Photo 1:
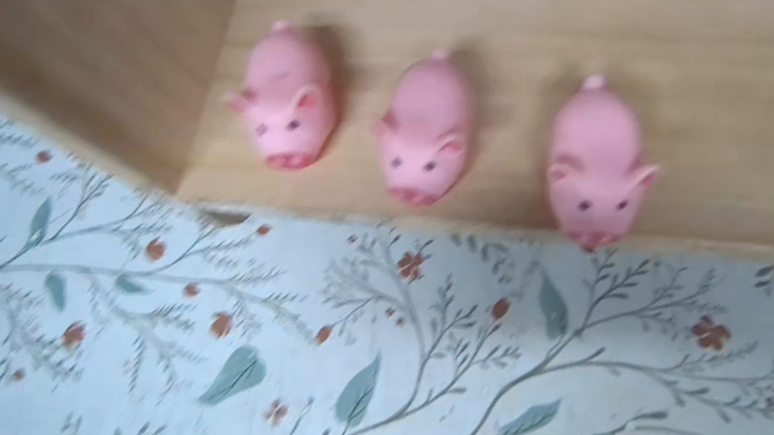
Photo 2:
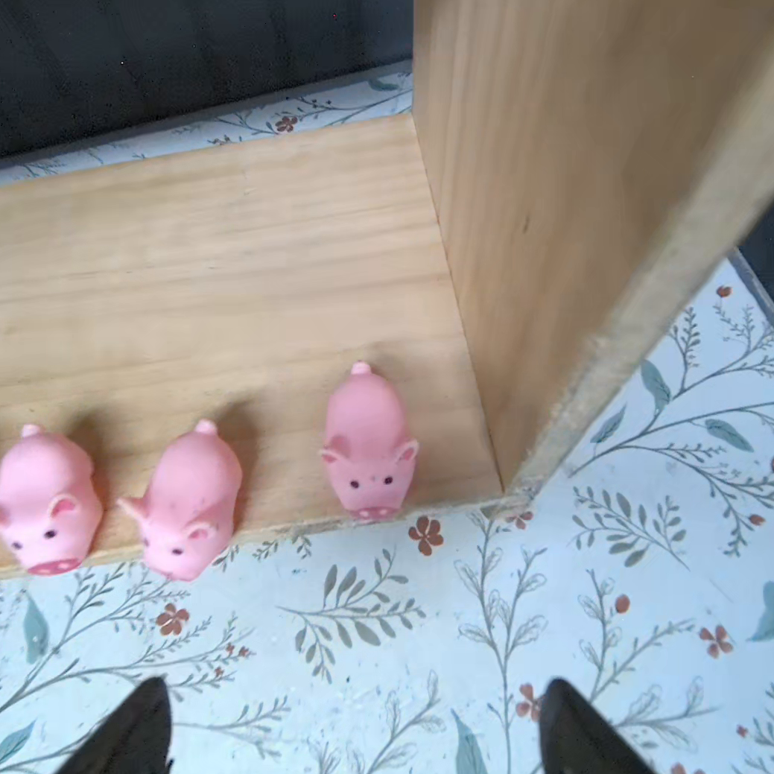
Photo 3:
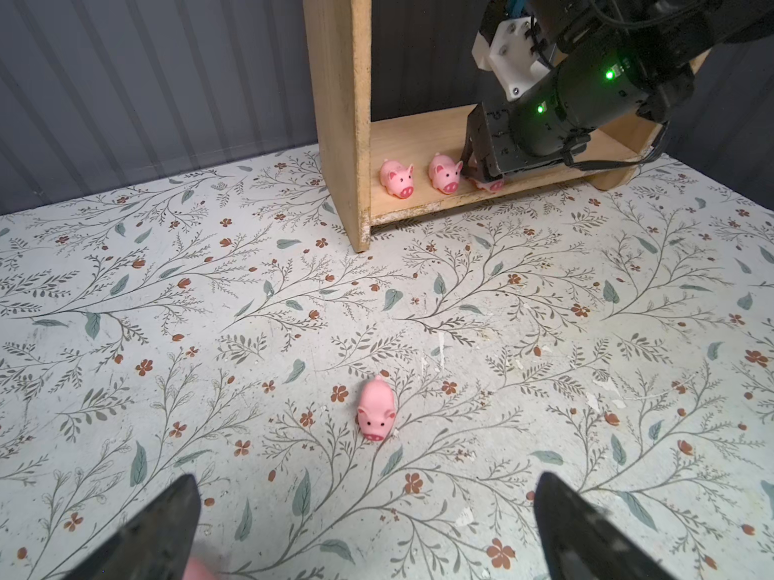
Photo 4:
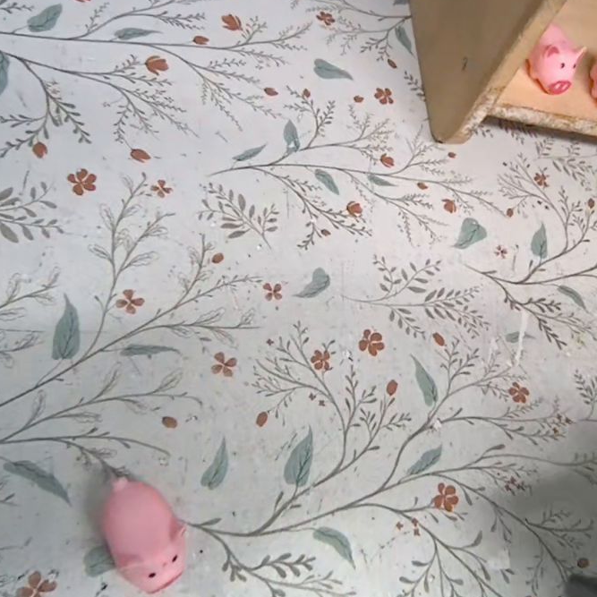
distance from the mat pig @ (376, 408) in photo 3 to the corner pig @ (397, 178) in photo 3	23.0 centimetres
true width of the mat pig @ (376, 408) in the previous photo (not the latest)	3.3 centimetres
